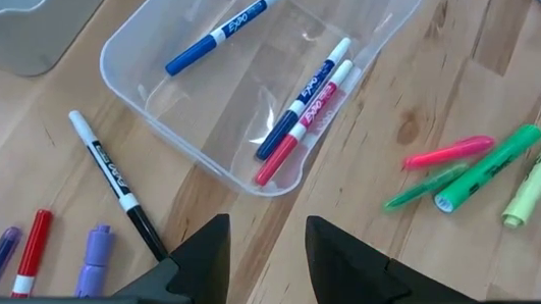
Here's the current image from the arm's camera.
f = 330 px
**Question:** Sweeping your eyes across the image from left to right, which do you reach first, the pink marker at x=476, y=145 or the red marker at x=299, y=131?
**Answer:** the red marker

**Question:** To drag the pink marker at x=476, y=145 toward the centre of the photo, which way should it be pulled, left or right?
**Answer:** left

